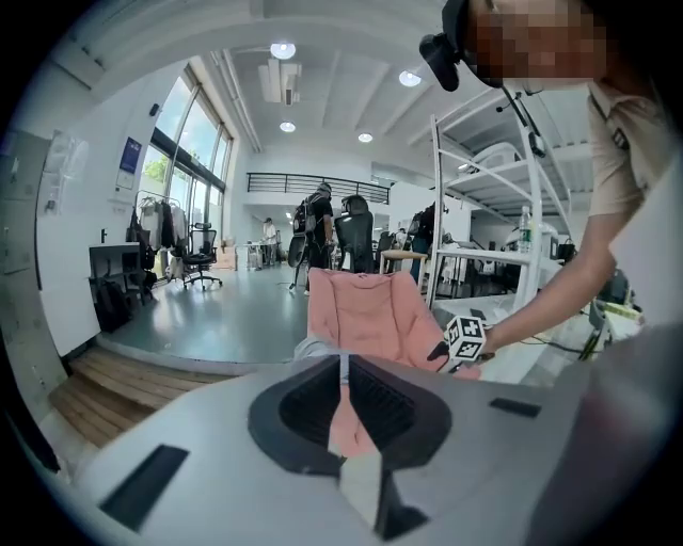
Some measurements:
Find the depth of the point at (485, 213). Roughly is fine. Don't use digits. -> fifteen feet
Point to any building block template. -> no building block template in view
Depth ordering question: the point at (358, 250) in front of the chair at (363, 310) relative to the camera? (Y/N) -> N
